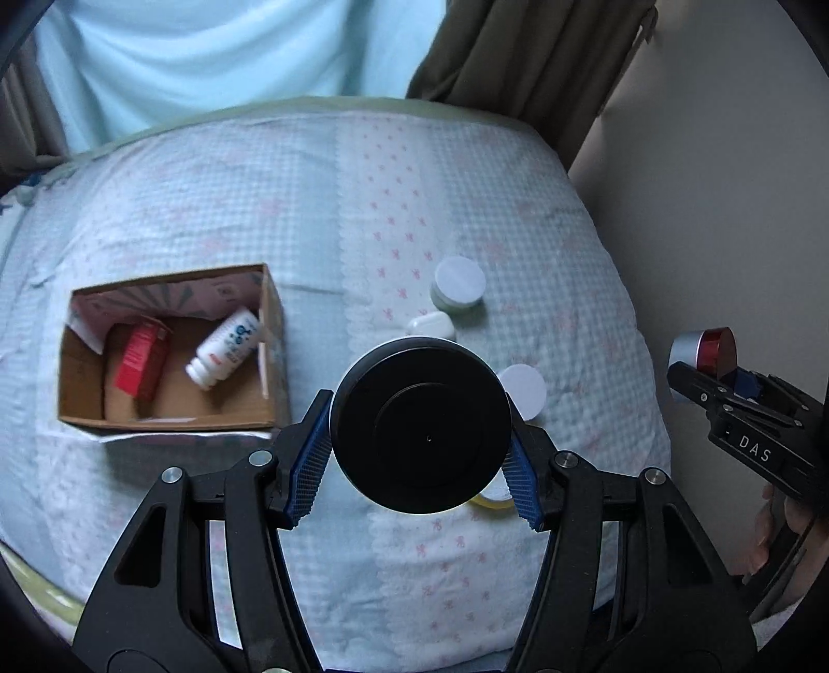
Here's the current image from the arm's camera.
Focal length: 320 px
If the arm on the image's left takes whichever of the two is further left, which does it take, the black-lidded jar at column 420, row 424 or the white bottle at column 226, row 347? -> the white bottle
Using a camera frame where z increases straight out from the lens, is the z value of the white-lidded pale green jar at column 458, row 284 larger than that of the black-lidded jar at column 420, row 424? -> yes
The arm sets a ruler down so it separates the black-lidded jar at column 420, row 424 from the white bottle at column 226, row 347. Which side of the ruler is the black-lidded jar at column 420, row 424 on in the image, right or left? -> right
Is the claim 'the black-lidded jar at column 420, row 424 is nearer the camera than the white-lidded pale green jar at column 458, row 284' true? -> yes
